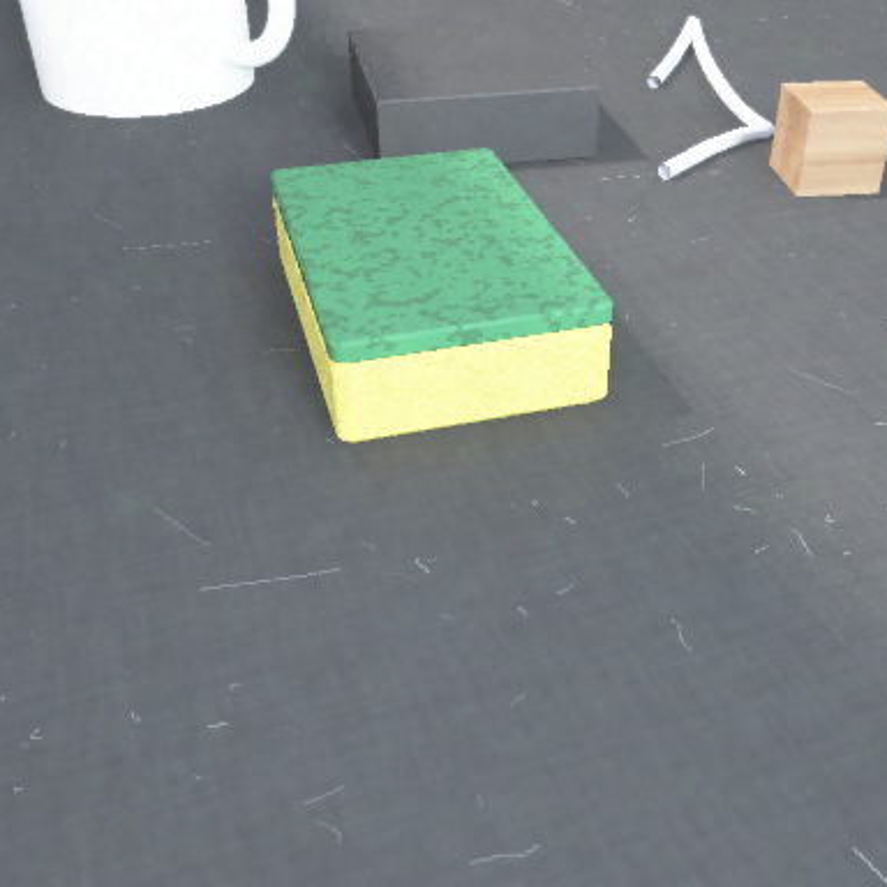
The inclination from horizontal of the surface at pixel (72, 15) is 90 degrees.
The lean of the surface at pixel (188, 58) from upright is 0 degrees.
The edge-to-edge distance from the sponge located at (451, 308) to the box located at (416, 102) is 5.4 cm.
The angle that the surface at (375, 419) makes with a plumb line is 0 degrees.
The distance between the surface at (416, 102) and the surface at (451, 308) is 15.6 cm.
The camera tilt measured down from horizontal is 36 degrees.
